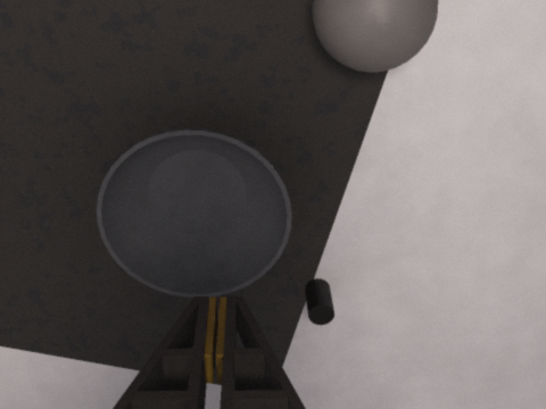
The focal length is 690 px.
At what distance from the camera does the bowl @ column 193, row 213 appear?
The bowl @ column 193, row 213 sits about 46.7cm away.
At what distance from the camera does the cap @ column 319, row 301 appear?
The cap @ column 319, row 301 sits about 47.9cm away.
At what distance from the camera does the ball @ column 374, row 31 appear?
The ball @ column 374, row 31 sits about 34.7cm away.
At what distance from the camera does pixel column 211, row 13 appear?
Pixel column 211, row 13 sits about 40.5cm away.
At what distance from the camera does pixel column 307, row 216 appear?
Pixel column 307, row 216 sits about 47.6cm away.
At what distance from the camera does pixel column 361, row 319 appear?
Pixel column 361, row 319 sits about 52.4cm away.
what is distance of pixel column 273, row 247 to the camera
Around 45.3cm.
I need to know if pixel column 30, row 198 is closer than 100cm to the camera. Write 1 for yes and 0 for no.
1
